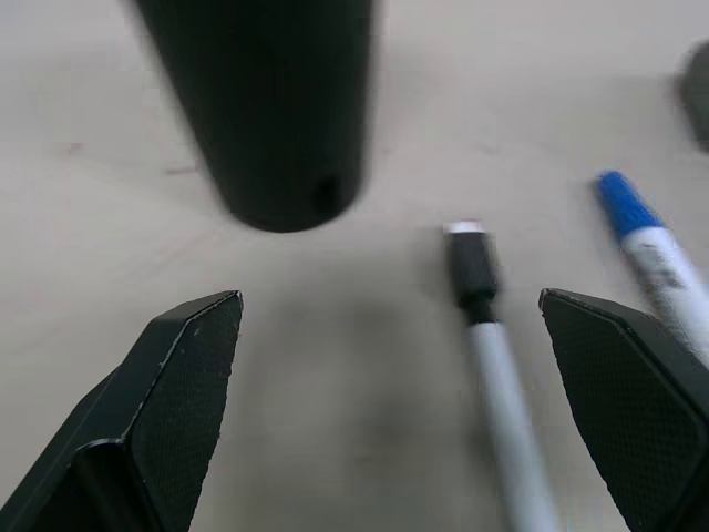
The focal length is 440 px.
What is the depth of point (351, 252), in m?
0.150
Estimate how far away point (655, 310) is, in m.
0.129
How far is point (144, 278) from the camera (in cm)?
14.3
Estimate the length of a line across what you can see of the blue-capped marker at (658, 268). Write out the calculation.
Physical size ≈ 1.6 cm
Opposite edges: (640, 279), (685, 254)
Size in the image = √((685 - 640)² + (279 - 254)²) = 51 px
